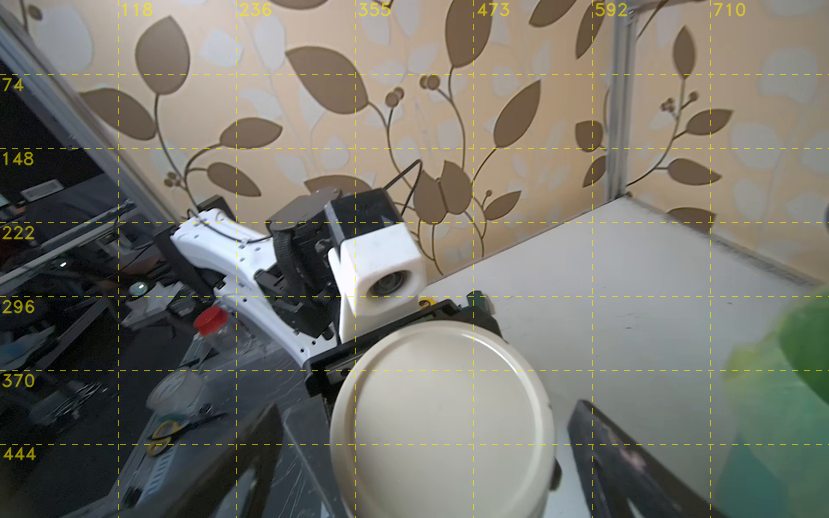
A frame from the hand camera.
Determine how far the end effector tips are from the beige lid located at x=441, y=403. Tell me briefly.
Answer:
The distance separating the beige lid located at x=441, y=403 from the fingertips is 1.4 centimeters.
